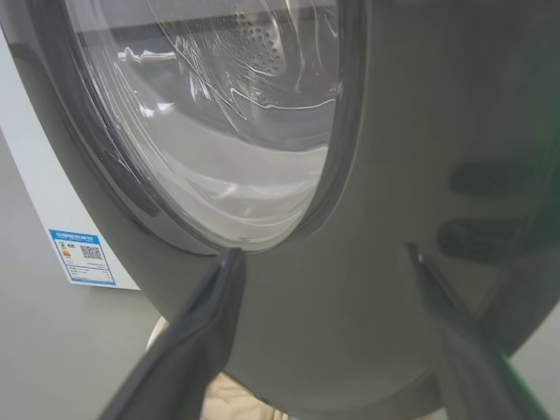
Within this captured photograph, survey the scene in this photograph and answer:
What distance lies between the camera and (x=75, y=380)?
1.749ft

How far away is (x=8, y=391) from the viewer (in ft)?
1.708

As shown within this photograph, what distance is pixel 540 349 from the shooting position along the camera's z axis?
22.54 inches

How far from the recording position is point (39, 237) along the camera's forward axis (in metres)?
0.713

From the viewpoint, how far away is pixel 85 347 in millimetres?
568

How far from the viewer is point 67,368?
54.4 cm

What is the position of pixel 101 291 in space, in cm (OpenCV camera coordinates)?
(-26.6, 12.3, 63.6)

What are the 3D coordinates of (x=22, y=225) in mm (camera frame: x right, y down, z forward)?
(-445, 26, 738)

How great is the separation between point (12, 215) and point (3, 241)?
6.7 cm

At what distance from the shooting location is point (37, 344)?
0.568 m

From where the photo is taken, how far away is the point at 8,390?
0.522m

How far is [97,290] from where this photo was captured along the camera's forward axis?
0.638m

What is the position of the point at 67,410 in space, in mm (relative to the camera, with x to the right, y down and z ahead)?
(-249, 238, 504)
